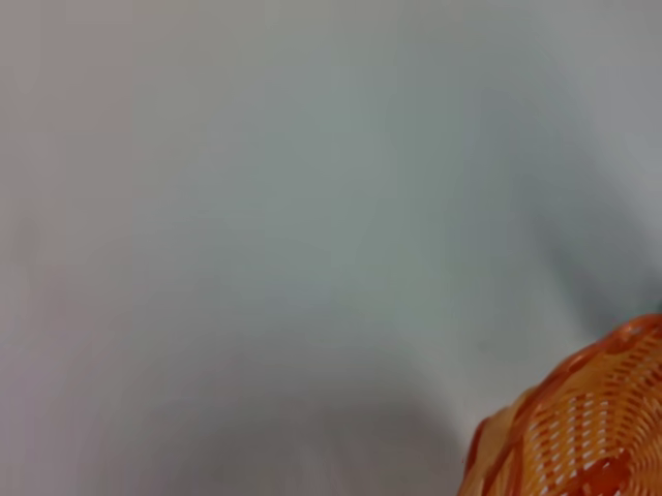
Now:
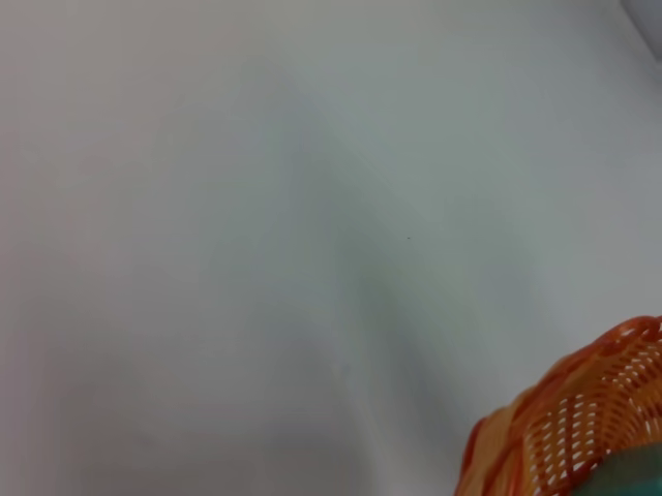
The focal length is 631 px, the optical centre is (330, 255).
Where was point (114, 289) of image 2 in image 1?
[264, 261]
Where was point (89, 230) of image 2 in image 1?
[242, 208]
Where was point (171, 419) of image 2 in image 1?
[315, 381]
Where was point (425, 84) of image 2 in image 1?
[561, 58]
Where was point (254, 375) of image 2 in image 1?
[391, 345]
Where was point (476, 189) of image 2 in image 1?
[616, 165]
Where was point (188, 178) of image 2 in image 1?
[328, 158]
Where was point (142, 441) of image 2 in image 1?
[290, 400]
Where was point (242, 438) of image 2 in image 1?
[380, 403]
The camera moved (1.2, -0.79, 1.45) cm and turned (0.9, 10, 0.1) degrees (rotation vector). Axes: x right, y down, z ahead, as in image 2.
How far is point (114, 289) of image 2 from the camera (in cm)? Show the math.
Same point in image 1: (264, 261)
Lens distortion: small
Corrected for the turn = (264, 261) rotated by (-0.9, -10, -0.1) degrees = (149, 272)
Parallax in x = 149 - 114 = 35 px
Pixels from centre = 149 - 330 = -181 px
Depth = (focal length · move right - pixels from centre · move ahead) / parallax = (631 · 1.2 - (-181) · 1.45) / 35 = (757.2 - (-262.45)) / 35 = 1019.65 / 35 = 29.1 cm
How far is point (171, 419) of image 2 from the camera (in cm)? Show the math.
Same point in image 1: (315, 381)
Lens distortion: small
Corrected for the turn = (315, 381) rotated by (-0.9, -10, -0.1) degrees = (203, 394)
Parallax in x = 203 - 171 = 32 px
Pixels from centre = 203 - 330 = -127 px
Depth = (focal length · move right - pixels from centre · move ahead) / parallax = (631 · 1.2 - (-127) · 1.45) / 32 = (757.2 - (-184.15)) / 32 = 941.35 / 32 = 29.4 cm
